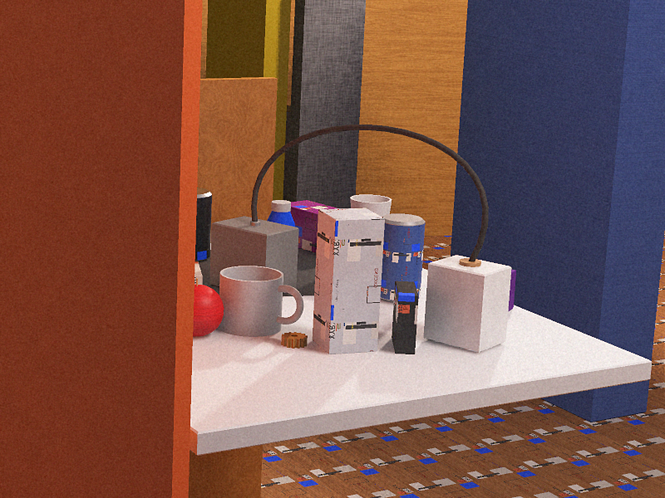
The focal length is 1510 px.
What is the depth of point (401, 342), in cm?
196.7
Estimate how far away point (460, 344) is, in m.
2.000
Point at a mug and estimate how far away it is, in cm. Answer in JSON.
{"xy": [255, 301], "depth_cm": 200.3}
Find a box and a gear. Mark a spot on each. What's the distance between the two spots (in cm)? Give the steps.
Box: at (347, 280), depth ≈ 193.7 cm
Gear: at (293, 339), depth ≈ 196.9 cm
Offset in the image plane ≈ 10.5 cm
Depth offset = 196.9 - 193.7 = 3.2 cm
Straight-line distance = √(offset in the image plane² + depth offset²) = √(10.5² + 3.2²) = 11.0 cm
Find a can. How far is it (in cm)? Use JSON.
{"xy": [401, 252], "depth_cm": 218.7}
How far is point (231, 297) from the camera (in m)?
2.009
